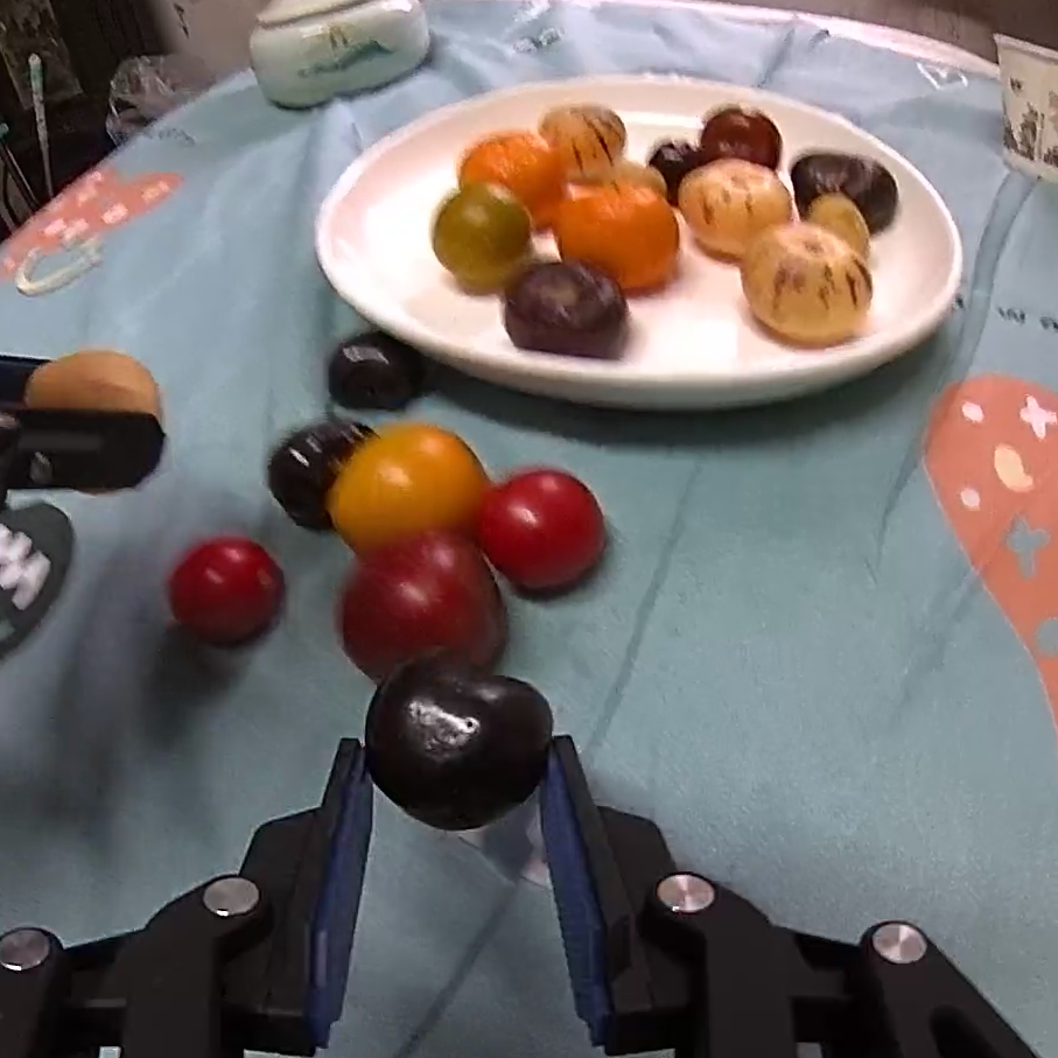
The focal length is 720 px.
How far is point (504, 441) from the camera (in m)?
0.219
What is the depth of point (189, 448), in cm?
24.9
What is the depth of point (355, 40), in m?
0.390
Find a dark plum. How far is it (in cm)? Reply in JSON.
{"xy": [457, 744], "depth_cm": 11.1}
